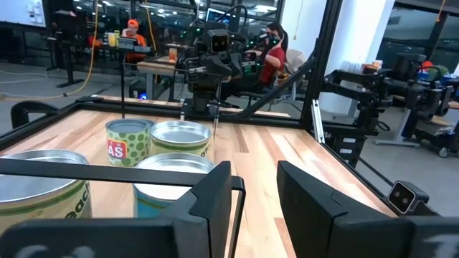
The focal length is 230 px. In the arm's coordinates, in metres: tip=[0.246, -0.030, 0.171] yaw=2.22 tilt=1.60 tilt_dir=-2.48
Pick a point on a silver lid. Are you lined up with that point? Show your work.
Silver lid: at (19, 187)
Spot straight below the gripper: below the picture
Gap right in the picture ≈ -0.135 m
Gap up in the picture ≈ 0.022 m
Picture right, in the arm's axes = (cos(yaw), sin(yaw)) = (cos(2.22), sin(2.22)) = (-0.605, 0.797)
Picture up, in the arm's axes = (-sin(yaw), cos(yaw)) = (-0.797, -0.605)
Move = gap right × picture right + gap up × picture up = -0.135 × (-0.605, 0.797) + 0.022 × (-0.797, -0.605) = (0.064, -0.121) m
Target = tip + move = (0.246, -0.030) + (0.064, -0.121) = (0.310, -0.151) m
Distance to move = √(0.064² + (-0.121)²) = 0.137 m
Lined up (within 0.02 m)? 0.137 ≥ 0.02, so no
